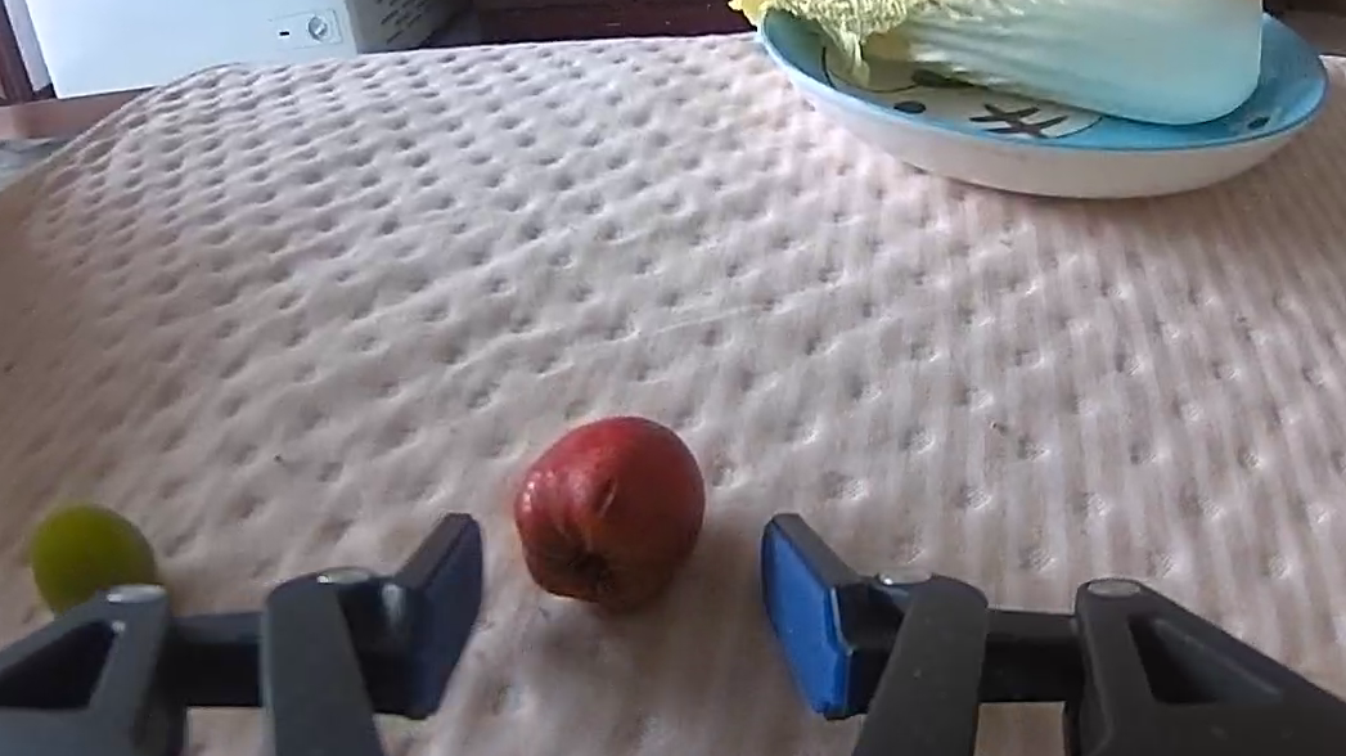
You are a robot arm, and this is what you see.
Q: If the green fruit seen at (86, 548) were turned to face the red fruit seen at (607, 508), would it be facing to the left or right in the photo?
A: right
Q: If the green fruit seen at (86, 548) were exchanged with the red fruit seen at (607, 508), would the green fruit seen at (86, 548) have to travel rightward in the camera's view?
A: yes
